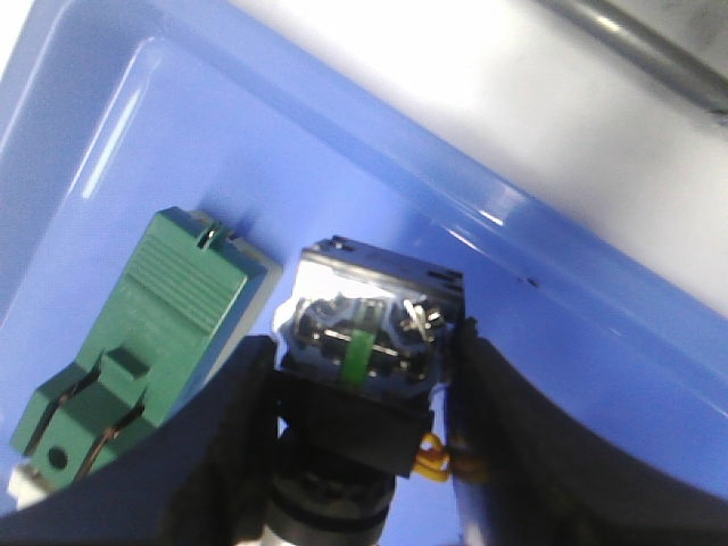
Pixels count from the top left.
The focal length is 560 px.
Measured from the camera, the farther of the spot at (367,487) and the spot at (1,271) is the spot at (1,271).
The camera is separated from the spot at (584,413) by 19.1 cm.
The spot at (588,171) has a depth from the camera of 18.6 cm.
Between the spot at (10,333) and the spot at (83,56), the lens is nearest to the spot at (83,56).
